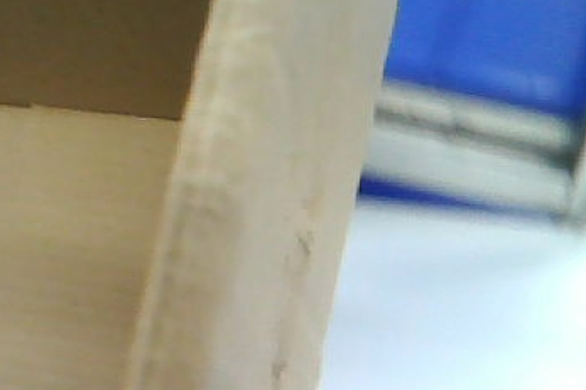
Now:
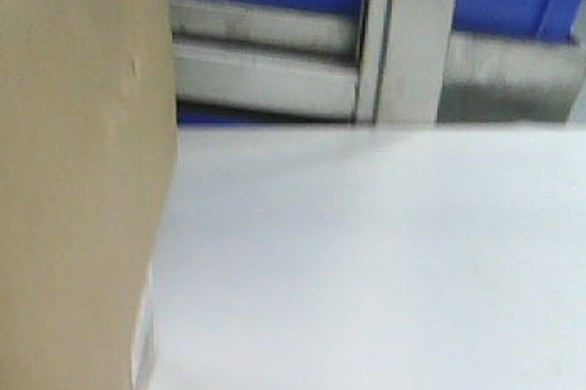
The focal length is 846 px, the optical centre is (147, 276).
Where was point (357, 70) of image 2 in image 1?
[572, 170]
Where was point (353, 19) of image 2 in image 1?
[577, 120]
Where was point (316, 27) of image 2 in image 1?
[538, 126]
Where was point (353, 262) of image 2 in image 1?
[541, 388]
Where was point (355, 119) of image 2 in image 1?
[564, 214]
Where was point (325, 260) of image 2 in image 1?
[515, 383]
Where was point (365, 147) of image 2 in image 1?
[570, 250]
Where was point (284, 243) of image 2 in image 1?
[480, 358]
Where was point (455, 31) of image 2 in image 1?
out of view
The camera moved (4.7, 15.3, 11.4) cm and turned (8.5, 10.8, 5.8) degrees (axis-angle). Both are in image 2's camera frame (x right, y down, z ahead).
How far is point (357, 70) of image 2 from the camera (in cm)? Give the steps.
In image 1: (572, 170)
Lens distortion: too large to triangulate
Depth by eye ~ 64.9 cm
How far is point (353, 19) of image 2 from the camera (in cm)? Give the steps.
In image 1: (577, 120)
Lens distortion: too large to triangulate
Depth by eye ~ 66.0 cm
